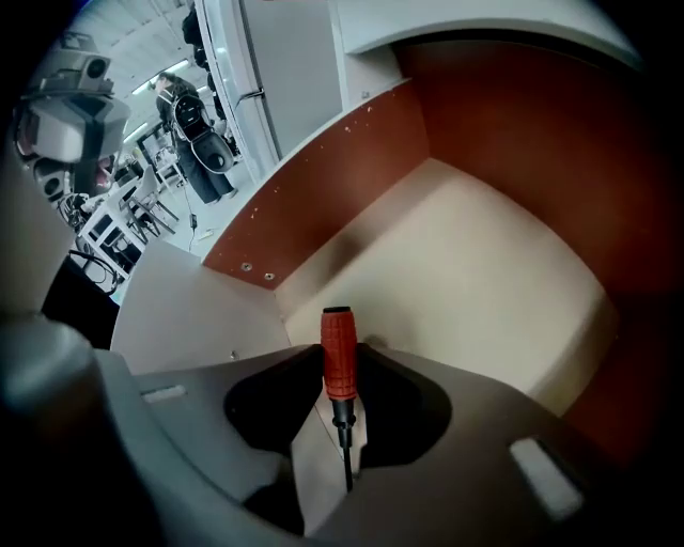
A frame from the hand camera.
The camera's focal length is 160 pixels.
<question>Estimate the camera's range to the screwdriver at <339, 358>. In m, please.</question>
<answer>0.098 m</answer>
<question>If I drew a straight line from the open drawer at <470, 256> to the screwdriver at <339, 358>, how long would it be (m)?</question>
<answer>0.131 m</answer>
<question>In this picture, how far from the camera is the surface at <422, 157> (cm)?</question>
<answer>15.8 cm</answer>
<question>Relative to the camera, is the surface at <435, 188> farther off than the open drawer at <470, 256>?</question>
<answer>Yes</answer>
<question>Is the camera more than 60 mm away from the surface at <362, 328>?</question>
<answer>Yes</answer>
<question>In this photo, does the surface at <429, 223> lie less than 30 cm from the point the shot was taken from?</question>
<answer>Yes</answer>
